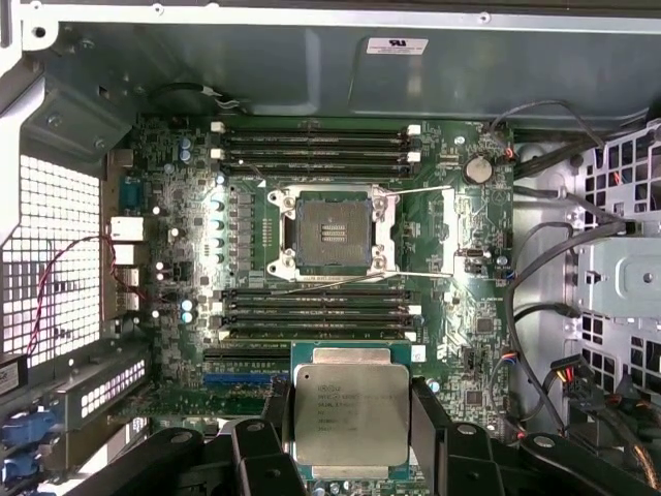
Relative to the camera, the cpu seen at (349, 414) sits at a depth of 14.8 cm.
The direct distance between the cpu seen at (349, 414) and the surface at (501, 398) works out to 23.2 cm.
The range from the camera to the surface at (53, 183) is 23.4 cm.
Comparing the surface at (28, 51) and the socket seen at (331, 233), the smaller distance from the camera belongs to the surface at (28, 51).
